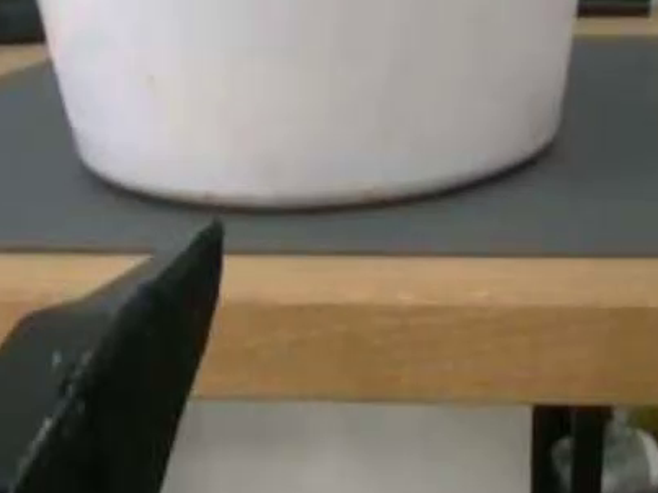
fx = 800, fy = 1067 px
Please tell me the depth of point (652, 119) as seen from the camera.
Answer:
36.8 centimetres.
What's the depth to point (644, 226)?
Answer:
I'd estimate 25.7 centimetres.
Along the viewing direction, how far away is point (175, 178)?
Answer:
That's 28.4 centimetres.
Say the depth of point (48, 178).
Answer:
Close to 33.7 centimetres.
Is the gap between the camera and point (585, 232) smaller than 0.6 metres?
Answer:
yes
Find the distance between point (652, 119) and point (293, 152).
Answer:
Best guess: 19.5 centimetres.
